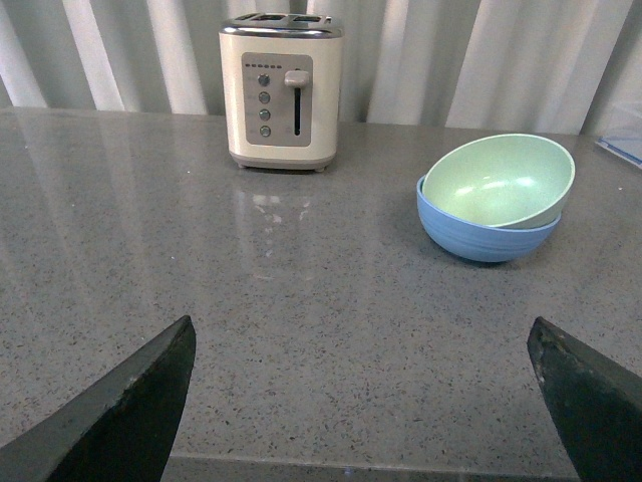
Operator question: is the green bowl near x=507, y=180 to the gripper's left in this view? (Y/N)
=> N
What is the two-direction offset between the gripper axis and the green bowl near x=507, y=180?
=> Right: 19.2 centimeters, down: 8.3 centimeters
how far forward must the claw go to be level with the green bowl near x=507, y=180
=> Around 32.9 centimeters
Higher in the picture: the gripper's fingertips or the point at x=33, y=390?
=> The gripper's fingertips
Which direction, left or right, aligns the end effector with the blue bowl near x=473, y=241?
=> Right
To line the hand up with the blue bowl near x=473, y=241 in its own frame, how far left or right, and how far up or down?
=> Right: 13.1 centimeters, down: 10.8 centimeters
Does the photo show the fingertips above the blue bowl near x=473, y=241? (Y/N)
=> N
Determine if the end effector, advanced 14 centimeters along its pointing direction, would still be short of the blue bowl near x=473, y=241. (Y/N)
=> Y
